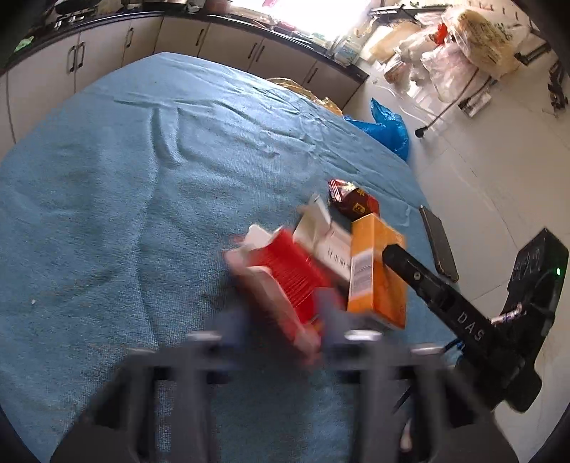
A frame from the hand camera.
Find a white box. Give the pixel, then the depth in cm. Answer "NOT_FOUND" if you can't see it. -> column 330, row 242, 17.4 cm
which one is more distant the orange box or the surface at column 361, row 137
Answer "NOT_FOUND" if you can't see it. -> The surface at column 361, row 137 is deeper.
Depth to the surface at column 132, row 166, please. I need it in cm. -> It's about 14.4 cm away.
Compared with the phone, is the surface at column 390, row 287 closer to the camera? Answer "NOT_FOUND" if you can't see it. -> yes
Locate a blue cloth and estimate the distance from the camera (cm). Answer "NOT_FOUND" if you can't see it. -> column 143, row 213, 13.1 cm
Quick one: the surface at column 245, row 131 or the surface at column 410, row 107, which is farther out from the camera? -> The surface at column 410, row 107.
